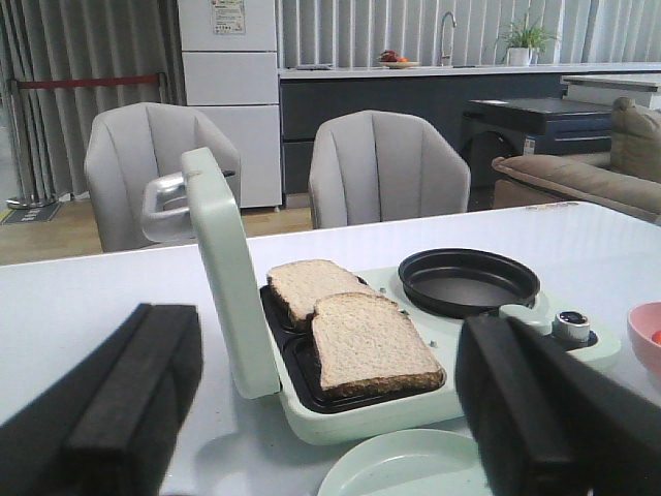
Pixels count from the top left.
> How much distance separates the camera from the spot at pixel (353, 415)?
Around 1.4 ft.
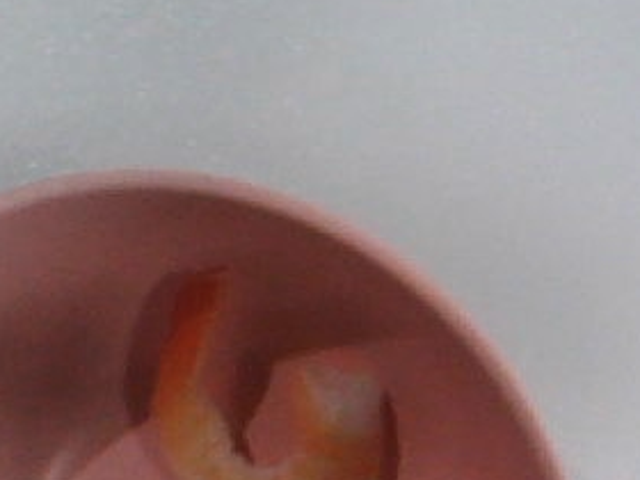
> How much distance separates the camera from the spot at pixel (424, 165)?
Around 0.7 ft.
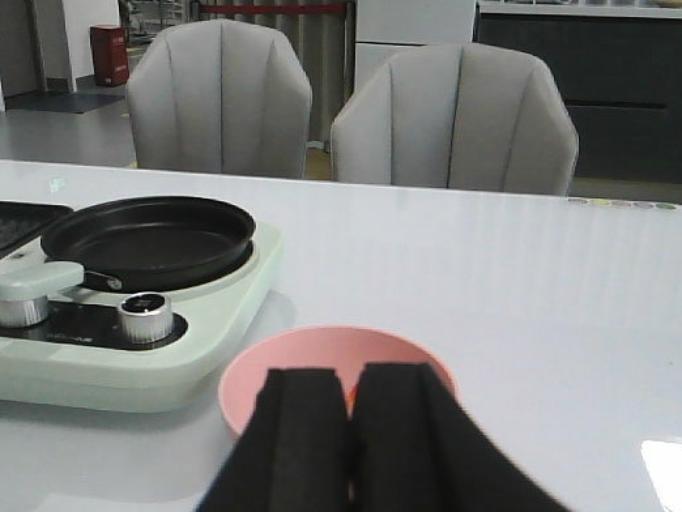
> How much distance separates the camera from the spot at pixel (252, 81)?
Around 5.8 ft.
